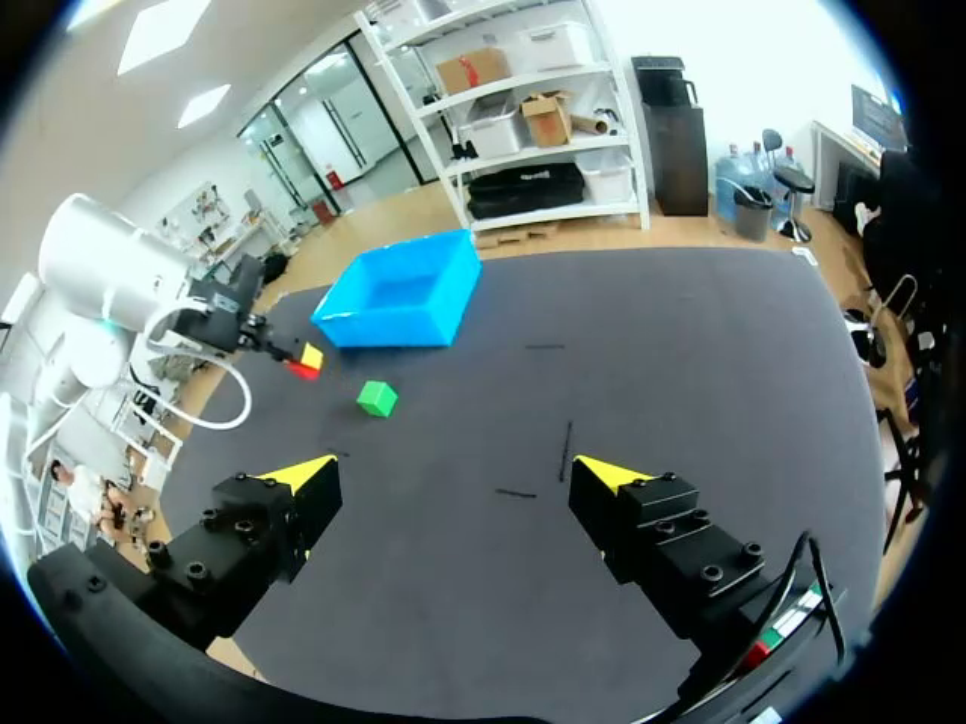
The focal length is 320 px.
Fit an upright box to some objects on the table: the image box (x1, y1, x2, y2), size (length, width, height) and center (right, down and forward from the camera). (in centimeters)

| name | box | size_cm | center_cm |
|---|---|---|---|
| green cube | [356, 380, 397, 418] | [3.5, 3.4, 2.8] | [-12.2, 4.8, 36.4] |

